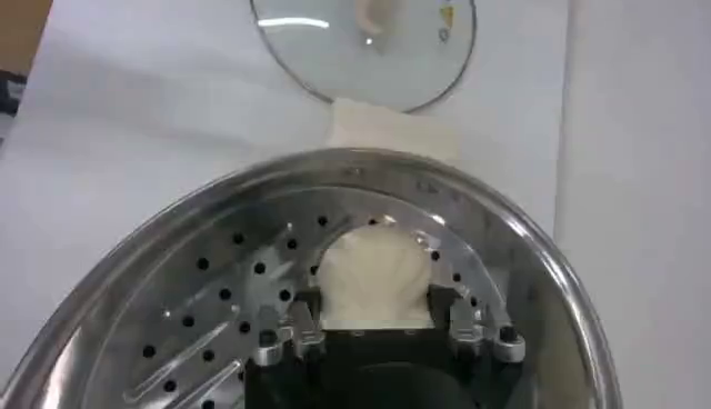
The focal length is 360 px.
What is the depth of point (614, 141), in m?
0.519
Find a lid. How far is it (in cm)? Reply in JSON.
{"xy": [376, 51], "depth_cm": 42.5}
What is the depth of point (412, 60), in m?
0.435
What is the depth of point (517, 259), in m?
0.220
